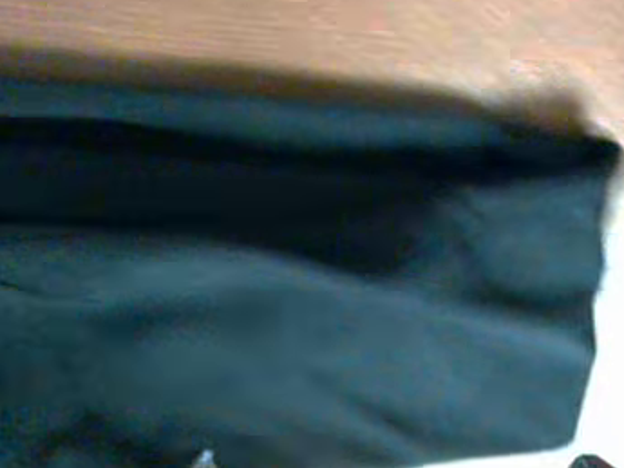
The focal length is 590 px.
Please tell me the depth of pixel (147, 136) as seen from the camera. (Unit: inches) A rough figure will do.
9 inches
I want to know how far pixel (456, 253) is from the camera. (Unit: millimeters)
238 millimeters
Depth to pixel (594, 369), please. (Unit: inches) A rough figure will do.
10 inches
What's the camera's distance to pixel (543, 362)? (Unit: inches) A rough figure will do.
10 inches
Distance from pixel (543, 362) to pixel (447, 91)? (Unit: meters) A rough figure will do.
0.13 meters
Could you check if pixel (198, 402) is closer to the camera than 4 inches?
no
